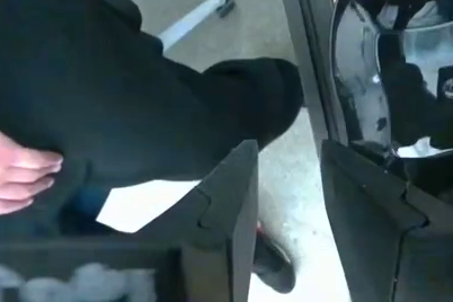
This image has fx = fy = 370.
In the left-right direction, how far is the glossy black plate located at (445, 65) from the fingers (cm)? Right 5.0 centimeters.
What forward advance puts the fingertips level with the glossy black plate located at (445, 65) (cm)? ~2.1 centimeters.
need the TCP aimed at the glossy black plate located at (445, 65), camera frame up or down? Up.
